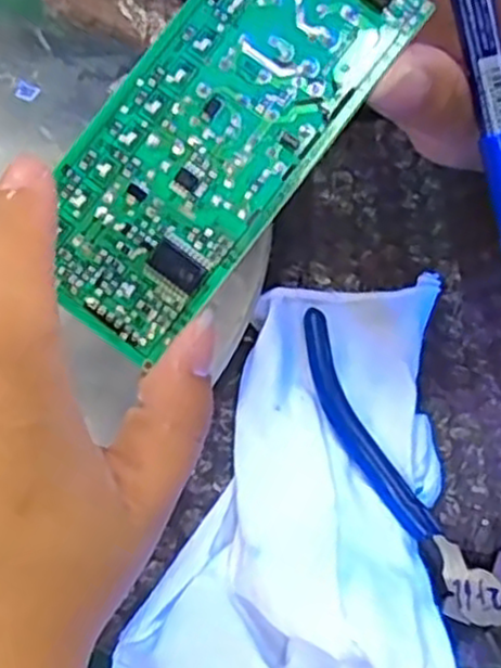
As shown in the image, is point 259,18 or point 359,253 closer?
point 259,18

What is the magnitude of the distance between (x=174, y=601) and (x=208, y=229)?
11.0cm

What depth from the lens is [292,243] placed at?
30.6 centimetres

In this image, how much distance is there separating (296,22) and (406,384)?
126 millimetres

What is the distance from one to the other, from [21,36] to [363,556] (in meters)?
0.232

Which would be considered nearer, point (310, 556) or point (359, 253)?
point (310, 556)

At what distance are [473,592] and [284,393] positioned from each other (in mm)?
84

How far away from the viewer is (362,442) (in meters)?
0.253

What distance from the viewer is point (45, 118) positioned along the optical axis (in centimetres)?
27.6

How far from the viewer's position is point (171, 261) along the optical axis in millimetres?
184

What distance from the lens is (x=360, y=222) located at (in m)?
0.322

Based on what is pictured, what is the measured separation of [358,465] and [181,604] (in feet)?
0.228

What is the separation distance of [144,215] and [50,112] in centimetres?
11.3

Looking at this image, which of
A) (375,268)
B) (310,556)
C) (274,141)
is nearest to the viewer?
(274,141)

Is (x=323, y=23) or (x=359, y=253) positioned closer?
(x=323, y=23)

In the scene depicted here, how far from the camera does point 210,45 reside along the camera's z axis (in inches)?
7.50

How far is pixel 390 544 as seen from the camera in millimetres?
238

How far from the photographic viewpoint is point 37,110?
0.911 ft

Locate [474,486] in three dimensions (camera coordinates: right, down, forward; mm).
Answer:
(73, 50, 258)

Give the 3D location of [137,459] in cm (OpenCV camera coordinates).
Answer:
(-2.6, 2.9, 18.4)

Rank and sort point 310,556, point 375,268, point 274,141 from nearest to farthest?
point 274,141 → point 310,556 → point 375,268

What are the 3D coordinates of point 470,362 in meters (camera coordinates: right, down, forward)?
(0.079, 0.010, 0.285)

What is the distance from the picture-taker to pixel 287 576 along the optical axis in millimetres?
220
